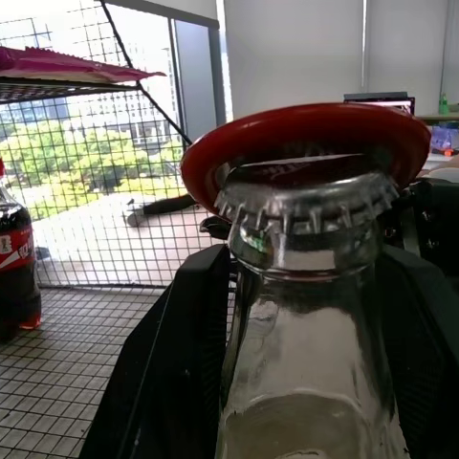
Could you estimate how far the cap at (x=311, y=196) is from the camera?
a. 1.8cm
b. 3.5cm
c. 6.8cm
c

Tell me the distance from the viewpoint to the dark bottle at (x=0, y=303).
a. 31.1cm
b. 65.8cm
a

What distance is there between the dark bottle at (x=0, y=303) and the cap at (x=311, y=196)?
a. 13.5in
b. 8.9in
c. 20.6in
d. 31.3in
a

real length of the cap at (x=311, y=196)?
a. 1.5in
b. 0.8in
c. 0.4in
a

